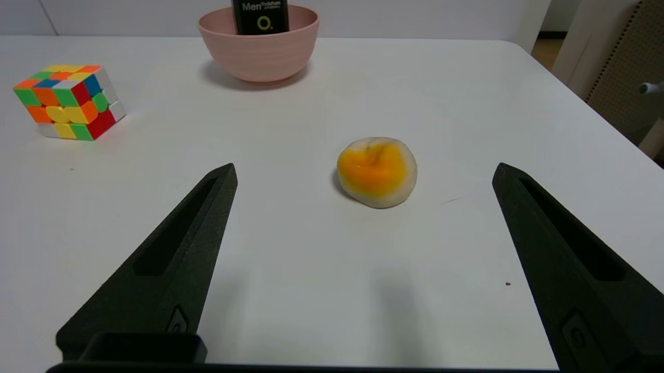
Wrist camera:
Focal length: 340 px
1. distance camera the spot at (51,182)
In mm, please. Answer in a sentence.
The spot at (51,182) appears at a camera distance of 295 millimeters.
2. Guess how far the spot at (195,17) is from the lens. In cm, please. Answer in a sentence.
The spot at (195,17) has a depth from the camera of 57.2 centimeters.
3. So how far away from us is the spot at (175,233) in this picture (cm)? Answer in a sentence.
The camera sees the spot at (175,233) at a depth of 8.7 centimeters.
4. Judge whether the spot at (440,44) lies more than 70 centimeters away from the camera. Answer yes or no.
No
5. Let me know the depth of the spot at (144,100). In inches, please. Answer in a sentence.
From the viewpoint of this photo, the spot at (144,100) is 16.1 inches away.
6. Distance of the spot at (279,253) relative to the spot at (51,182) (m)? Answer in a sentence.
distance from the spot at (51,182) to the spot at (279,253) is roughly 0.226 meters
